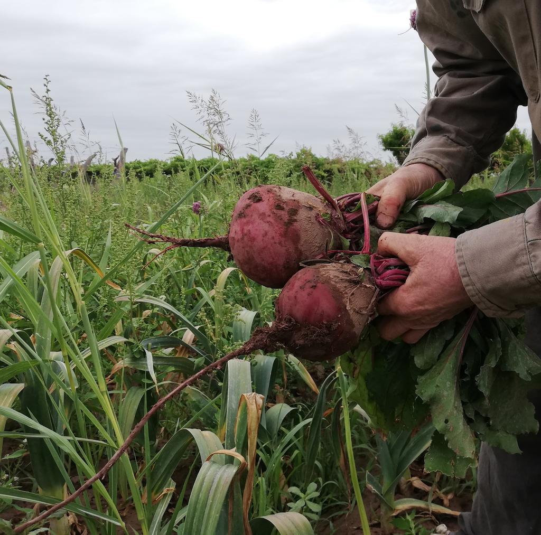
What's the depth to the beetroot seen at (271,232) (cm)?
84.0cm.
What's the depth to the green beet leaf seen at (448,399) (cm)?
80.8cm.
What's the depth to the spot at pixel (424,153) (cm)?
96.2cm.
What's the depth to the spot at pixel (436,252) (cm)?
79.1cm.
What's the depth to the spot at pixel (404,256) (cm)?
80.7cm.
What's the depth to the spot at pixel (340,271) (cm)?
81.6cm.
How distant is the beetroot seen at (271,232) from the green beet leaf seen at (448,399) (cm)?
25.9cm.
